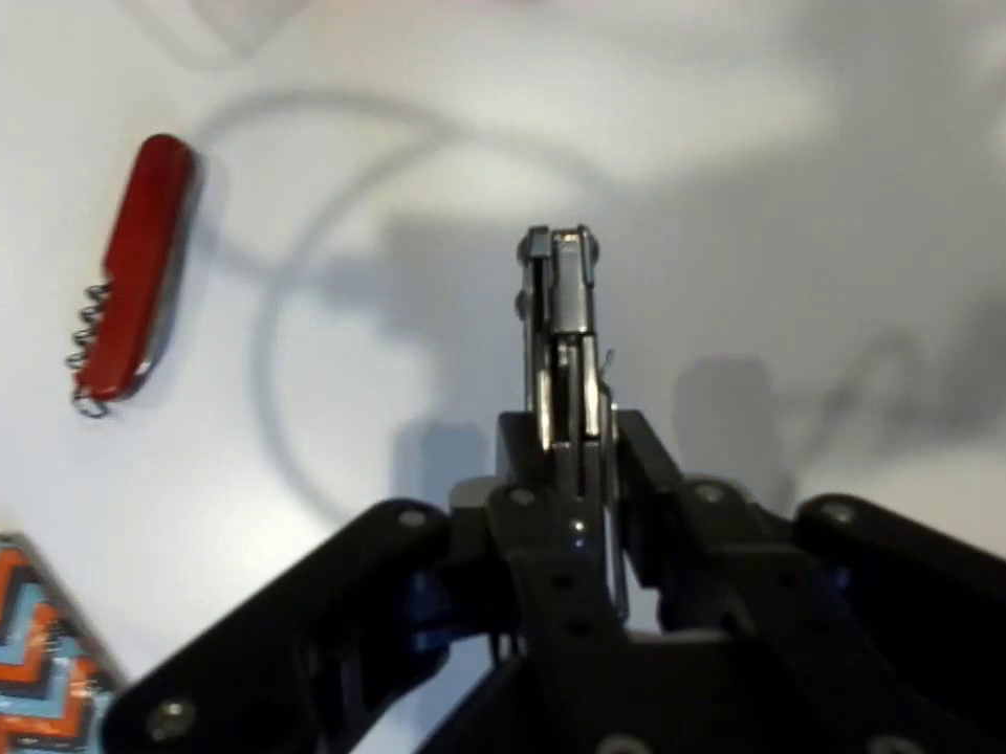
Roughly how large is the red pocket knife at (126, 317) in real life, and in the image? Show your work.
Actual span: about 9.9 cm
Opposite edges: (97, 416), (179, 139)
Span in pixels = sqrt((179 - 97)^2 + (416 - 139)^2) = 289 px
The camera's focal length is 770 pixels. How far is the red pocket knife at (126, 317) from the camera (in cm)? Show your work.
Distance from the camera = focal length * actual span / span in pixels = 770 * 9.9 / 289 = 26.4 cm
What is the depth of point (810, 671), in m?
0.080
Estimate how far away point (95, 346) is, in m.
0.252
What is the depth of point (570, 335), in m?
0.159
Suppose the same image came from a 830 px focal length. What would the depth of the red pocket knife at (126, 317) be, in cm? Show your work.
Distance from the camera = focal length * actual span / span in pixels = 830 * 9.9 / 289 = 28.4 cm
